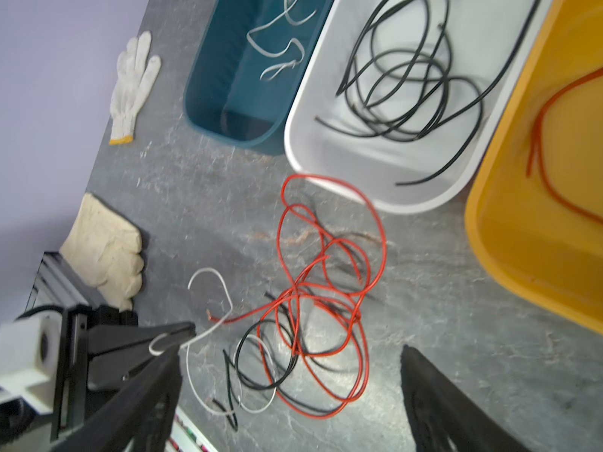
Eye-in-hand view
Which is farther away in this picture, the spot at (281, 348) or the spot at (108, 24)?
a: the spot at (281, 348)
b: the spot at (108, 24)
b

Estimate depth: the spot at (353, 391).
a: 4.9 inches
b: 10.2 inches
b

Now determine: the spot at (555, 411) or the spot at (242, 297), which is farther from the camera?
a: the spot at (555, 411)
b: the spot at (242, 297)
b

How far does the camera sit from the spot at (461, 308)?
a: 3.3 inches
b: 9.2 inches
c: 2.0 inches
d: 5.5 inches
b

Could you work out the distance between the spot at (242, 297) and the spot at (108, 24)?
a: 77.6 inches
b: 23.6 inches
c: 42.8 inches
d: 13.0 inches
b

